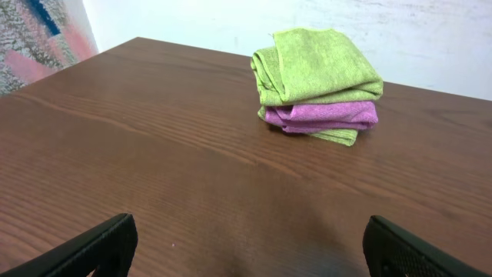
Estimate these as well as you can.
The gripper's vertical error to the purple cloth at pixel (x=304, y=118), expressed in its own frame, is 4.5 cm down.
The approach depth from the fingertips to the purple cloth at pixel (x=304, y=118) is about 22.9 cm.
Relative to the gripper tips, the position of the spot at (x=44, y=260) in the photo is lower.
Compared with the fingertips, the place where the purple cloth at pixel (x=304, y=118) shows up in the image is higher.
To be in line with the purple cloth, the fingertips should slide 7.3 cm to the right.
